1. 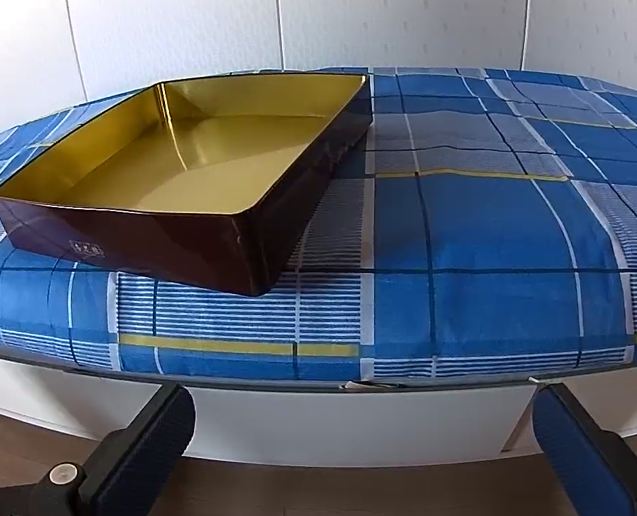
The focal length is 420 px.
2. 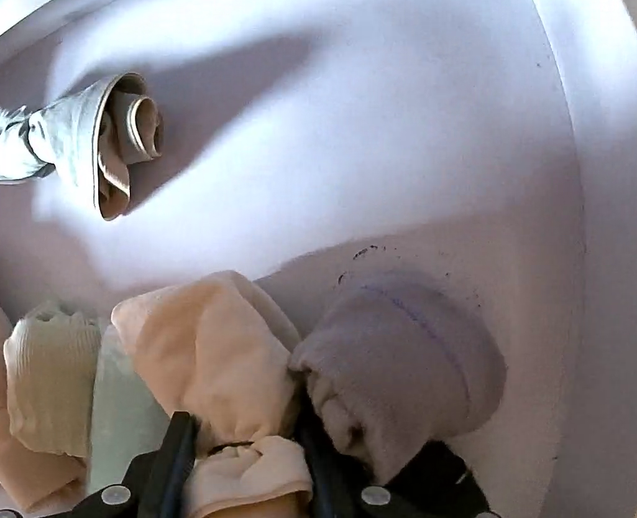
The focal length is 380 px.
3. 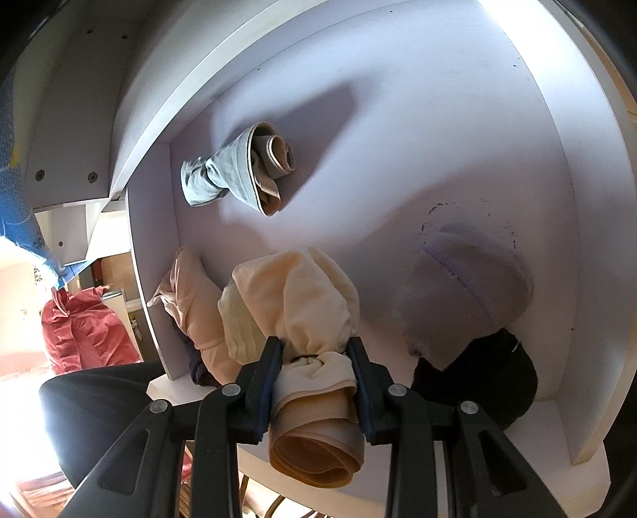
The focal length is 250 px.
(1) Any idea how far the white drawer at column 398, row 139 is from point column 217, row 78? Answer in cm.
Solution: ~19.2 cm
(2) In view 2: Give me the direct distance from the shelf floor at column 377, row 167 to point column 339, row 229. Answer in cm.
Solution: ~3.2 cm
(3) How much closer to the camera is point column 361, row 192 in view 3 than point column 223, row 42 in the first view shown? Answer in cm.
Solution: 45.2 cm
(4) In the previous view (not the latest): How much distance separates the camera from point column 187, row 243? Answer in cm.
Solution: ~17.2 cm
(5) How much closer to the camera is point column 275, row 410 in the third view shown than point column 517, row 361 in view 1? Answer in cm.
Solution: 13.5 cm
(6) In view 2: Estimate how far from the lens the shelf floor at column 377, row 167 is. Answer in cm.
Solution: ~15.8 cm
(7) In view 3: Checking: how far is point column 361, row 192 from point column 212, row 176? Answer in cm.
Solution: ~12.1 cm
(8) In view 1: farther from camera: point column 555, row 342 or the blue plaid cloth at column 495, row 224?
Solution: The blue plaid cloth at column 495, row 224
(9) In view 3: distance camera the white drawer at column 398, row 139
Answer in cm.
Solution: ~13.4 cm
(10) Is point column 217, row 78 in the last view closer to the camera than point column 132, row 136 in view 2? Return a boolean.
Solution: False
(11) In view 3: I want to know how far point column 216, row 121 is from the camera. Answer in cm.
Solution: ~21.9 cm
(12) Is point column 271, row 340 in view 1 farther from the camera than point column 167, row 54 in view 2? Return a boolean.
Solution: True
